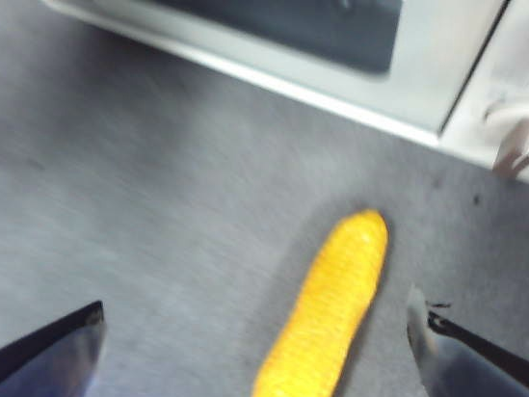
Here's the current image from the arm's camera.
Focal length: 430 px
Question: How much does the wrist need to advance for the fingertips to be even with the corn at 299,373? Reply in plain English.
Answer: 6.6 centimeters in the pointing direction.

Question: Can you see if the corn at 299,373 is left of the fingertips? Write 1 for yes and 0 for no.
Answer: 0

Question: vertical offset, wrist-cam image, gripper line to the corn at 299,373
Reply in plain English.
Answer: I'd say 7.7 centimeters down.

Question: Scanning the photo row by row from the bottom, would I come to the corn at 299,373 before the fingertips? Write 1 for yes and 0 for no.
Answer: 1.

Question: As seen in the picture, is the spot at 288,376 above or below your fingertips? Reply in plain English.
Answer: The spot at 288,376 appears below the fingertips in the picture.

